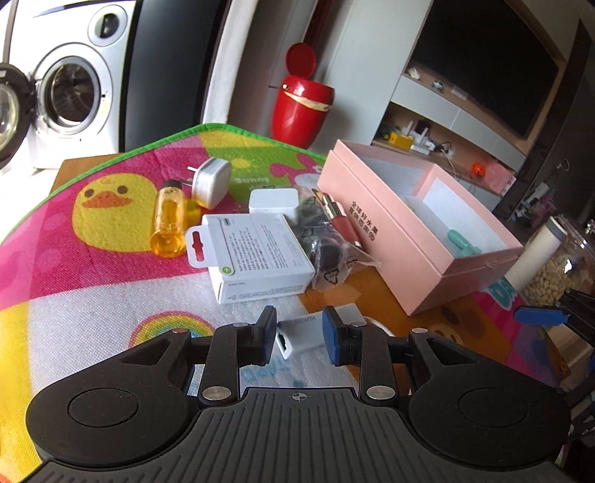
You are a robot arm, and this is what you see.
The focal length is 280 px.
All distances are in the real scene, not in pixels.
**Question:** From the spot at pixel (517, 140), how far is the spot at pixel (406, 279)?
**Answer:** Roughly 2.934 metres.

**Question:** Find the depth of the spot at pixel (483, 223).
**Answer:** Roughly 0.324 metres.

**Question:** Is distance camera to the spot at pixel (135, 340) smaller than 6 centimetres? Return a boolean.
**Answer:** False

